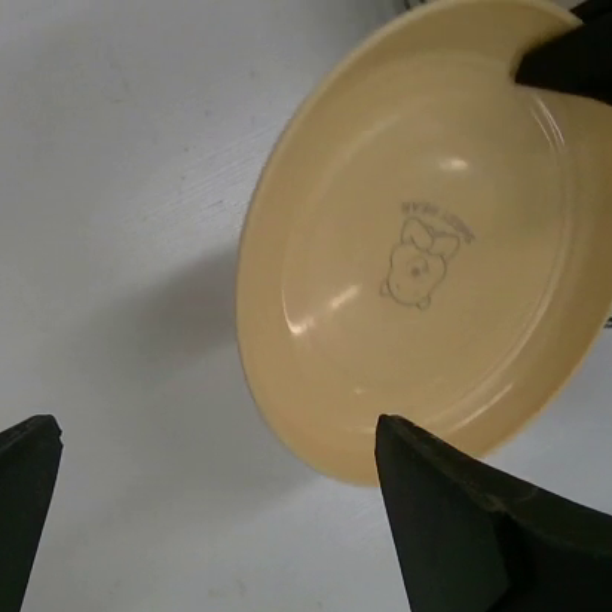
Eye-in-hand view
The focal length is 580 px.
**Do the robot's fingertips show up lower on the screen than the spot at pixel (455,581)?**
No

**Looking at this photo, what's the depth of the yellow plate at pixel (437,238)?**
~0.249 m

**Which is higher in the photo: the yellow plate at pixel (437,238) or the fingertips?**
The yellow plate at pixel (437,238)

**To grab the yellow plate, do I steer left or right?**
Right

